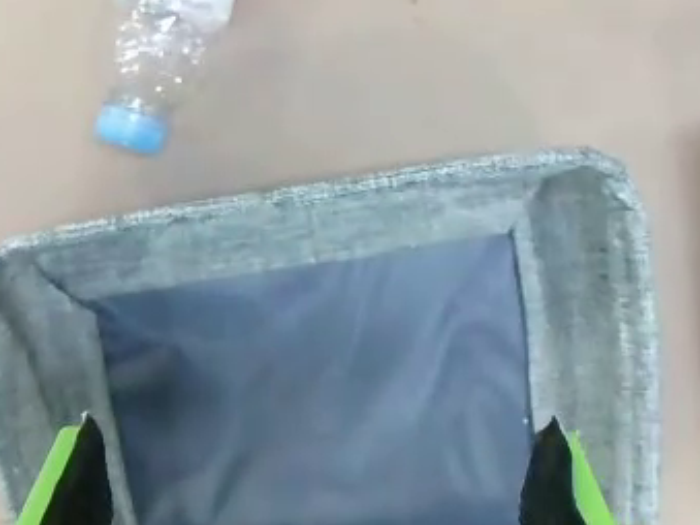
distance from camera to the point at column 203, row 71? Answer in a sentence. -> I'd say 36.4cm.
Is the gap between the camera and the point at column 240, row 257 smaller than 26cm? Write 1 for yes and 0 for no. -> 0
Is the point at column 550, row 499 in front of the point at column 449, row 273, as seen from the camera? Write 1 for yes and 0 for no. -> 1
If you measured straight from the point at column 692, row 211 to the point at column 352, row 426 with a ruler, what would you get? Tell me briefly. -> Best guess: 21.4cm.
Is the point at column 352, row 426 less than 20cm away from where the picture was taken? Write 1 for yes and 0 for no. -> 0
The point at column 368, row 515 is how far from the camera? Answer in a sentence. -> That's 37.6cm.
